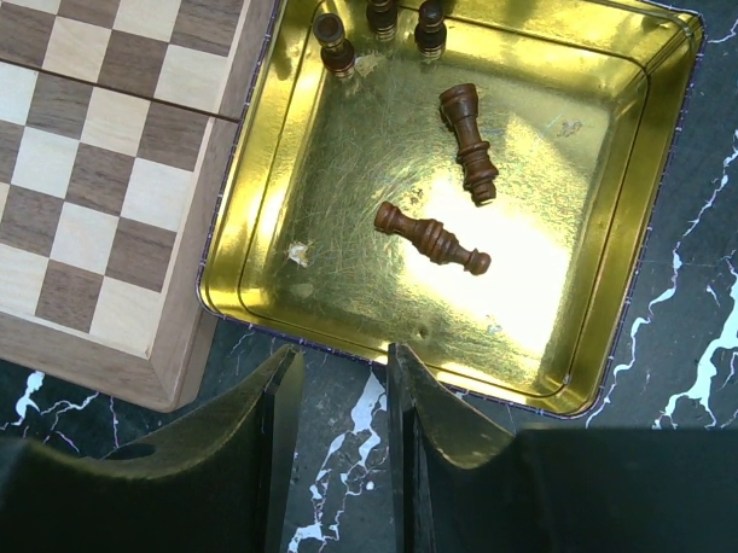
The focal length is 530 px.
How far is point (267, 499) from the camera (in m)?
0.107
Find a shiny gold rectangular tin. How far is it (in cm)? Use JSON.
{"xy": [579, 67], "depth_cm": 25.1}
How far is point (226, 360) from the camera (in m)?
0.274
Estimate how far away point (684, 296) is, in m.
0.251
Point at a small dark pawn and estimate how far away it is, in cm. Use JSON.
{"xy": [330, 30], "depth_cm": 23.2}
